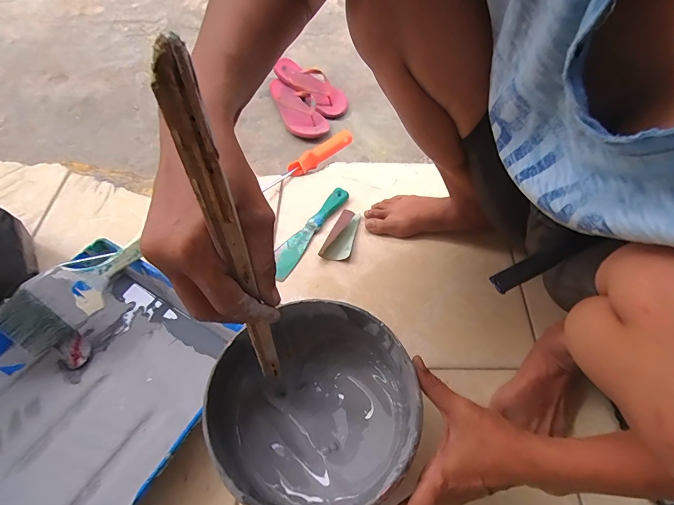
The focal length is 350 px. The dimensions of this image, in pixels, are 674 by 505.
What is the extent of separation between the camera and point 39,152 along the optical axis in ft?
2.98

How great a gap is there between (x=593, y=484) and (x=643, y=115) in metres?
0.27

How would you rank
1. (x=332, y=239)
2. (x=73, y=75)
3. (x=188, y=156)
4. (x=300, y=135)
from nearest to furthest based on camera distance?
(x=188, y=156)
(x=332, y=239)
(x=300, y=135)
(x=73, y=75)

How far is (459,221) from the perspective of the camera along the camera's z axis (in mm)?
578

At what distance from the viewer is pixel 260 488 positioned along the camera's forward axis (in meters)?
0.32

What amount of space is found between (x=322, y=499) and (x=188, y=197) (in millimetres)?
279

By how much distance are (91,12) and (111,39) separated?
0.18m

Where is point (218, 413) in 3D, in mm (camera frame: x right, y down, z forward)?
(-112, 153, 341)

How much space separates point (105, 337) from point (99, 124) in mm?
785

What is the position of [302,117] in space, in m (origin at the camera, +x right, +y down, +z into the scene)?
(-0.085, -0.348, 0.914)

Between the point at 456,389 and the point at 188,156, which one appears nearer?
the point at 188,156

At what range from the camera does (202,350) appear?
503 millimetres

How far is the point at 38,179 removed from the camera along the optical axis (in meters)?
0.68

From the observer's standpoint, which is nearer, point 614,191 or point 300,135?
point 614,191

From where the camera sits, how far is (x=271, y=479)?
0.32m

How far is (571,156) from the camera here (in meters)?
0.24

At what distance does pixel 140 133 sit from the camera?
1015 mm

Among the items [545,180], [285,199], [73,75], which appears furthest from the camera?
[73,75]

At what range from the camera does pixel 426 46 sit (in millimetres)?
295

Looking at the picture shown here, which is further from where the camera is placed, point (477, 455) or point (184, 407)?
point (184, 407)

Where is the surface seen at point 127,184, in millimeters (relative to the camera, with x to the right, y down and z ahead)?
(-390, -128, 682)

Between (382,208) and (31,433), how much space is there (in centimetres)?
56.2

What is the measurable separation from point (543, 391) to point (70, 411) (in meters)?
0.59
